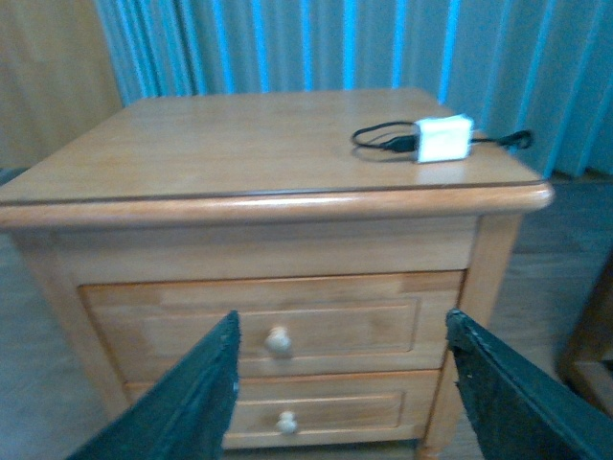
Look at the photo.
> Would a 60 mm slot accommodate the knob @ (278,340) widthwise? Yes or no?
yes
> The knob @ (278,340) and the white charger block: which of them is farther from the lens?
the knob
